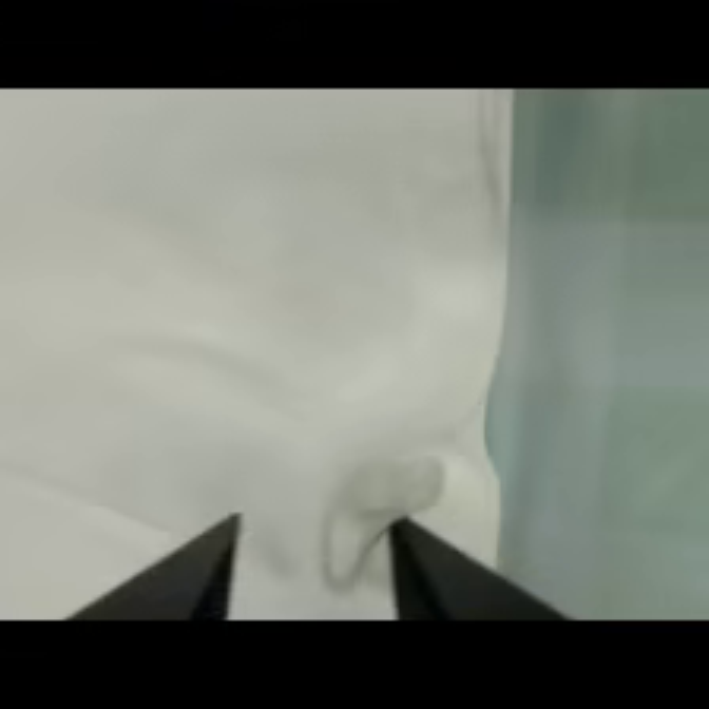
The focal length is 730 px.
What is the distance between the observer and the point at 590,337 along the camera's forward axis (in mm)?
187

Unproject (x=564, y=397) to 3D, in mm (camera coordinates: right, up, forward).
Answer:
(70, -1, 197)

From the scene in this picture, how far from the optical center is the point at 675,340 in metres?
0.178

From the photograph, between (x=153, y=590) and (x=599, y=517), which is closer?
(x=153, y=590)

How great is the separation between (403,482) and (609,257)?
9.5cm

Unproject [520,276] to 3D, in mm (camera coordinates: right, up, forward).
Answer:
(55, 30, 188)

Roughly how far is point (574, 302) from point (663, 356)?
0.025 metres

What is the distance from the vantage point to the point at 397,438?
0.230 meters

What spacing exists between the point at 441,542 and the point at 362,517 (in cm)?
7.7

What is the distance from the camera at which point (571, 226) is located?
0.580 feet

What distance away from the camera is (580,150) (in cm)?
16.8

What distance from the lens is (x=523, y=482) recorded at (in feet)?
0.705

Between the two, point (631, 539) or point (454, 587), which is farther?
point (631, 539)

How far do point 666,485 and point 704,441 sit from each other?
0.054 ft

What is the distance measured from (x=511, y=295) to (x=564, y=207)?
26 mm

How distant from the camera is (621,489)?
0.202 m

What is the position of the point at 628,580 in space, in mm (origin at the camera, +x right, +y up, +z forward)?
(94, -55, 213)

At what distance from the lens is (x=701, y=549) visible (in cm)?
19.9

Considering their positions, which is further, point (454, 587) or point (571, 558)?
point (571, 558)

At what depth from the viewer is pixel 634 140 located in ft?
0.534
